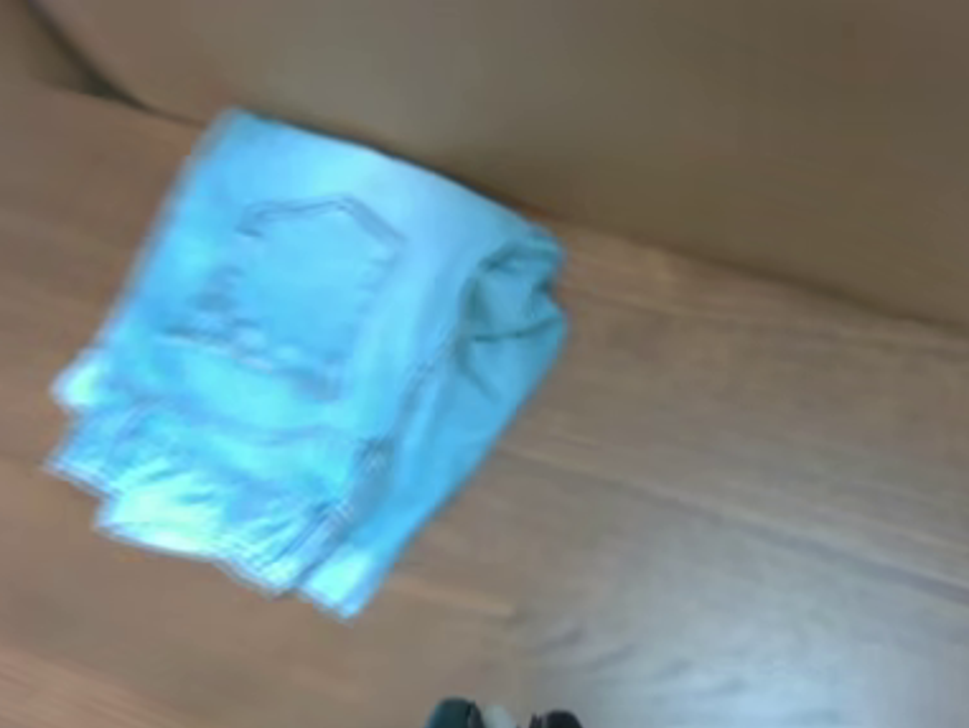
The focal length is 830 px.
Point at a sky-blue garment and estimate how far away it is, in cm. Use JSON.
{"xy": [309, 370], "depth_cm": 48.4}
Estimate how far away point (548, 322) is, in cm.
51.1
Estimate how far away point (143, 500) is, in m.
0.462
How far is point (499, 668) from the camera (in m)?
0.467
